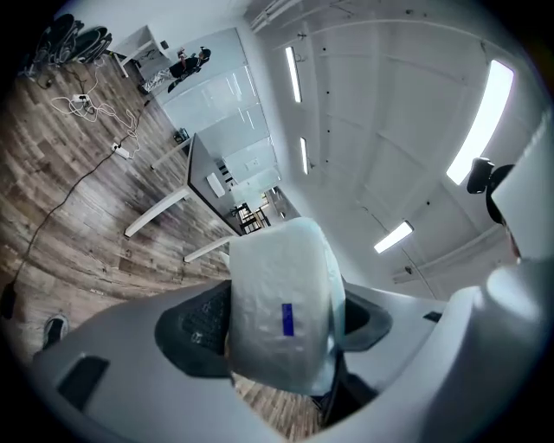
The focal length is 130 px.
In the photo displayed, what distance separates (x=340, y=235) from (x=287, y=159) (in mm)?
3317

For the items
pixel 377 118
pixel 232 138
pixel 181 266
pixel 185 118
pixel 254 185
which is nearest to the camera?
pixel 181 266

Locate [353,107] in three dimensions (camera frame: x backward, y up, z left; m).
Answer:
(-1.987, 2.329, -1.603)

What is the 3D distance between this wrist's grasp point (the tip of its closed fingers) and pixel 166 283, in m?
1.323

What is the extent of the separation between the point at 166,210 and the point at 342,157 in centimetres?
406.6

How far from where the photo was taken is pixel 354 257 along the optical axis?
362.7 centimetres

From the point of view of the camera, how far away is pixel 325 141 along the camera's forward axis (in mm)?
3405

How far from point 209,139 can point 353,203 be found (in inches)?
185.11

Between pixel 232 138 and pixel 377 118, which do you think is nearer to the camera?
pixel 377 118

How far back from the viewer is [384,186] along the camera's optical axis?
242.8 cm

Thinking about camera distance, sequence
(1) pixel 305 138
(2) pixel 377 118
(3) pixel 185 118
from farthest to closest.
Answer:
1. (1) pixel 305 138
2. (3) pixel 185 118
3. (2) pixel 377 118

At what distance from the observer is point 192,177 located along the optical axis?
720 millimetres

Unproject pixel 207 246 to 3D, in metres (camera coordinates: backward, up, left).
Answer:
(-1.253, -0.281, 0.720)

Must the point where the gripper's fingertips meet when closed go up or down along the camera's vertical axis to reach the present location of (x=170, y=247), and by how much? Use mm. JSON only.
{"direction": "down", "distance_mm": 236}

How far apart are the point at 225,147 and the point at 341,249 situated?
468.6 cm

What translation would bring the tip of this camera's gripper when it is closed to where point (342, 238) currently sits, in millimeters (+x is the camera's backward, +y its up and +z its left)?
(-3892, -577, -2150)

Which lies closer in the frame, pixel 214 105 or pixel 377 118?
pixel 377 118

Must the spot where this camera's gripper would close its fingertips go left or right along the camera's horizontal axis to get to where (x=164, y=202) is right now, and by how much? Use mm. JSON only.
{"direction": "left", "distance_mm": 726}

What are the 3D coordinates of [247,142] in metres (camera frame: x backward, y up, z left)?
(-3.557, 2.322, 0.886)

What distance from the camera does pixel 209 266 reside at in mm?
1637

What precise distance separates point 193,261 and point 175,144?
2.655m

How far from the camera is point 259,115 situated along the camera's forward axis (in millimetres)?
3081

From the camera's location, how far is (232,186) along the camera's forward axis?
4320 millimetres

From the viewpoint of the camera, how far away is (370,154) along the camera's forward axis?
2355mm

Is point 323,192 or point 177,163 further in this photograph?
point 323,192

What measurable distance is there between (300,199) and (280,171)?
1.341 m

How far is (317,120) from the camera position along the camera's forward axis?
2.904 meters
